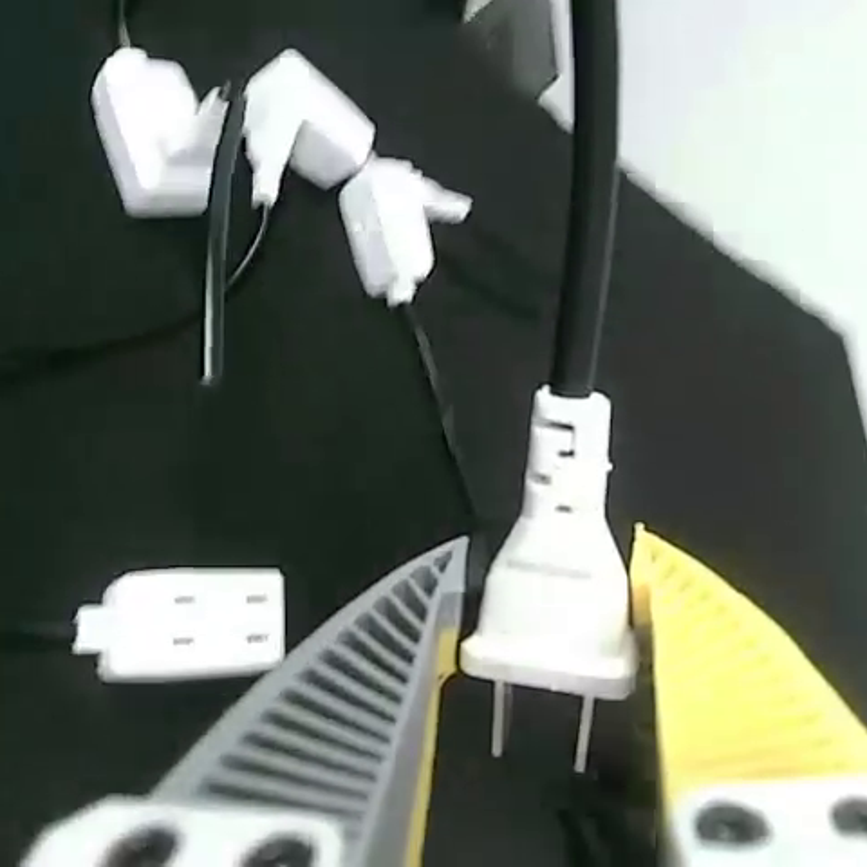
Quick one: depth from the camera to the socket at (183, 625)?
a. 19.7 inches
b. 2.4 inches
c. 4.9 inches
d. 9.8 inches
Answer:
d.
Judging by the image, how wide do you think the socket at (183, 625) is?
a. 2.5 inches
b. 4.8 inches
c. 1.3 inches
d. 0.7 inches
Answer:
c.
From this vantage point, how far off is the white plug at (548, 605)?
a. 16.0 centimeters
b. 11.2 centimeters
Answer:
b.
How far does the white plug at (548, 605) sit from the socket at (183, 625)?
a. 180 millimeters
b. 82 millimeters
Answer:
a.
